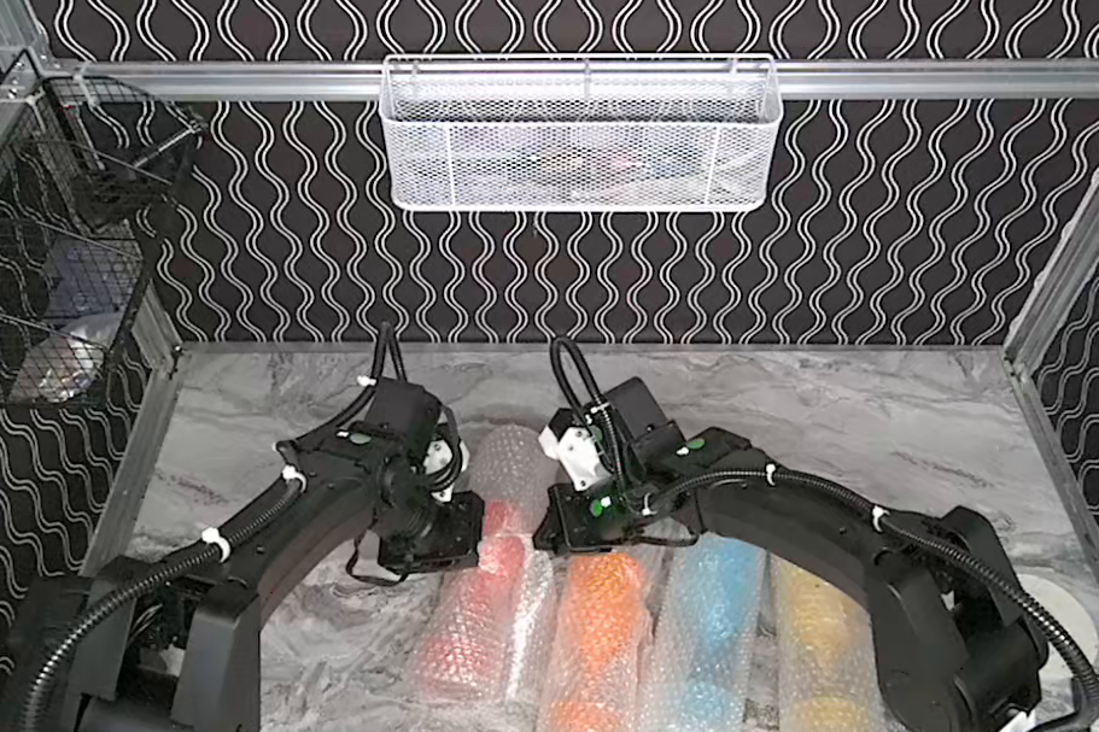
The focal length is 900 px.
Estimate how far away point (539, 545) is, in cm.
93.2
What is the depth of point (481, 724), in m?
0.906
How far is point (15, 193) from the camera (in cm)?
94.2
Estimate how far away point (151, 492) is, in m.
1.086
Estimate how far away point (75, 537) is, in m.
1.052
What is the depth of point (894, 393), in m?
1.184
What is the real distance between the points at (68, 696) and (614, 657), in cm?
49.1
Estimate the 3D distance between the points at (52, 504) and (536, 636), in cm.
56.5
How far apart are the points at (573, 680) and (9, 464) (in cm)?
61.2
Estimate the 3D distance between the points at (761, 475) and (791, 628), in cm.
29.8
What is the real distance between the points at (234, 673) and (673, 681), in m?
0.463
